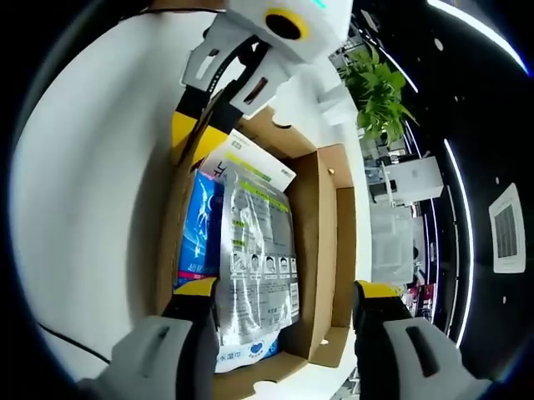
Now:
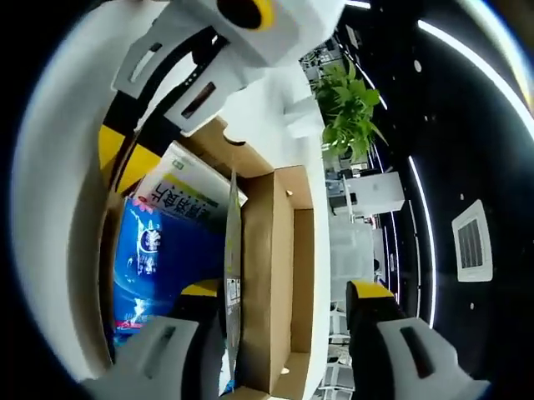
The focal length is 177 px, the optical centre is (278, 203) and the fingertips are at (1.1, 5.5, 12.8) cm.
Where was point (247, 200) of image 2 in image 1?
[295, 176]
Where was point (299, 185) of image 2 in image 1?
[339, 163]
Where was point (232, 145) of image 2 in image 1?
[280, 128]
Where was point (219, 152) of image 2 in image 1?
[270, 134]
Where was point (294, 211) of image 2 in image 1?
[336, 189]
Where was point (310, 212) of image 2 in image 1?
[351, 190]
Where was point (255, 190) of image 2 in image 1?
[302, 168]
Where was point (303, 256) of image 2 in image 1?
[345, 236]
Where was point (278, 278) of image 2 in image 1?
[323, 256]
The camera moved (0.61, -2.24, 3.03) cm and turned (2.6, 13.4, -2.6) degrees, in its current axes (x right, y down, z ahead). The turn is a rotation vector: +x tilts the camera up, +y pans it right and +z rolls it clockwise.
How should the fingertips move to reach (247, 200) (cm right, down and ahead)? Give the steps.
In image 1: (295, 176)
Lens distortion: small
Without the rotation = (295, 176) rotated by (-2.6, -13.4, 2.6) degrees = (254, 184)
Shift in y = 184 - 200 = -16 px
Pixels from centre = 184 - 203 = -19 px
Depth = (focal length · move down - pixels from centre · move ahead) / shift = (177 · (-2.24) - (-19) · 3.03) / (-16) = (-396.48 - (-57.57)) / (-16) = -338.91 / (-16) = 21.2 cm
Right of the camera = (x - centre x) · depth / focal length = (247 - 278) · 21.2 / 177 = -3.7 cm
Down from the camera = (y - centre y) · depth / focal length = (200 - 203) · 21.2 / 177 = -0.4 cm
Offset = (right, down, depth) - fingertips = (-3.7, -0.4, 21.2) - (1.1, 5.5, 12.8) = (-4.8, -5.9, 8.4) cm
Is that point where the fingertips would close? no
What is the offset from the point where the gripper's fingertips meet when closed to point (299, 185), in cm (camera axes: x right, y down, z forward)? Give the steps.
In image 1: (339, 163)
Lens distortion: too large to triangulate
Depth by eye ≈ 26.7 cm
Right of the camera = (x - centre x) · depth / focal length = (299 - 278) · 26.7 / 177 = 3.2 cm
Down from the camera = (y - centre y) · depth / focal length = (185 - 203) · 26.7 / 177 = -2.7 cm
Offset = (right, down, depth) - fingertips = (3.2, -2.7, 26.7) - (1.1, 5.5, 12.8) = (2.1, -8.2, 13.9) cm
Is that point where the fingertips would close? no
